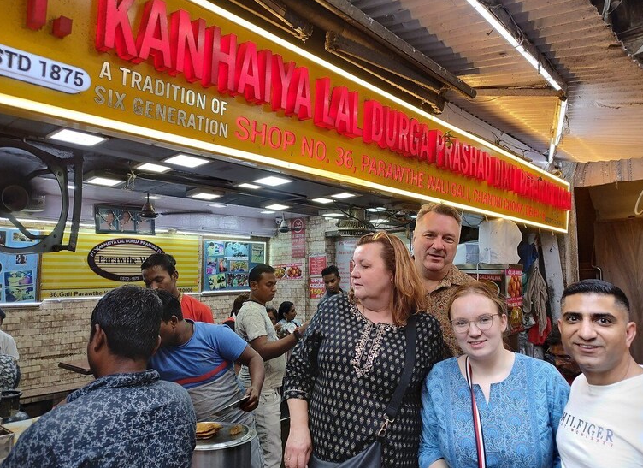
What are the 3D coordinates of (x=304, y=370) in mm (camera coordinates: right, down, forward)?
(-83, 673, 2285)

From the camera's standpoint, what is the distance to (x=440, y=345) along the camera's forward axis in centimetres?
233

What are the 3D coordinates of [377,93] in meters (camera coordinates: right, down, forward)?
(0.51, -1.28, 4.20)

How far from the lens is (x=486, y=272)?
19.9 ft

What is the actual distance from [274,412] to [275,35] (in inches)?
122

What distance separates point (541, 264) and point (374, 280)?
21.7 ft

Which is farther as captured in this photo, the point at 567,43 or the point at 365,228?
the point at 365,228

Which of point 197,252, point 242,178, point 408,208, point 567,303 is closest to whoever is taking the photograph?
point 567,303

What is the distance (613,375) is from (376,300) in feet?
3.29

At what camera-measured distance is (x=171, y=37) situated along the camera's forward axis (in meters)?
2.68

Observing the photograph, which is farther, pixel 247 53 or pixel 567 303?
pixel 247 53

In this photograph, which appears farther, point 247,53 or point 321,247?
point 321,247

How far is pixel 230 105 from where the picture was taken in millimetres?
3007

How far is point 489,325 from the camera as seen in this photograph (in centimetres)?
197

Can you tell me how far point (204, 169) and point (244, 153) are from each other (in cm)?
49

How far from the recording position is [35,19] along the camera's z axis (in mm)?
2178

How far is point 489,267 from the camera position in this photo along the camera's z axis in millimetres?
6205

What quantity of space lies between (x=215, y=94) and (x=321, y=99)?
3.24 ft

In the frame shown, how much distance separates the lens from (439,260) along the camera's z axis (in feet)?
8.46

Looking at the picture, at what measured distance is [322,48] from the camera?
404cm

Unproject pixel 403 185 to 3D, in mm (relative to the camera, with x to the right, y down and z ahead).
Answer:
(791, -472, 4460)

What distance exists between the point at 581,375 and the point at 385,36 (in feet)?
9.55

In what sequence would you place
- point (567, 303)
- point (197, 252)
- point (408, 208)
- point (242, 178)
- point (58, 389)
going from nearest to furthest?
point (567, 303) → point (242, 178) → point (408, 208) → point (58, 389) → point (197, 252)
